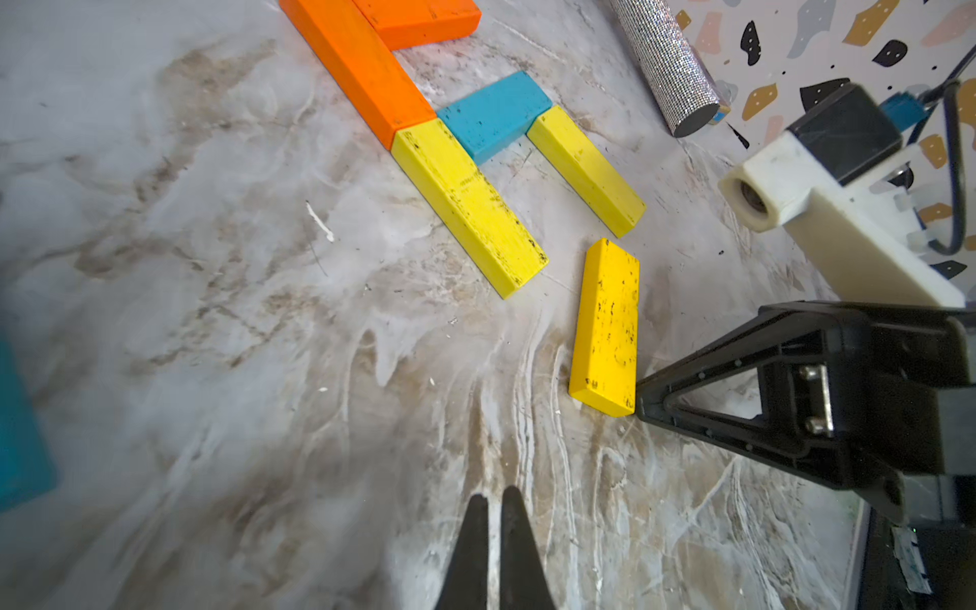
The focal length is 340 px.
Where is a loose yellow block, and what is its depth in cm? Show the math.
Location: (606, 326)
Opposite edges: (601, 411), (610, 241)
Span in the image = sqrt((610 - 601)**2 + (411 - 241)**2) = 170 px
Real span ~ 9.1 cm
Distance = focal length * real span / span in the image = 340 * 9.1 / 170 = 18.2 cm
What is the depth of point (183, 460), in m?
0.098
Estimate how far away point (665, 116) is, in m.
0.326
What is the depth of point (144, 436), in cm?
9.6
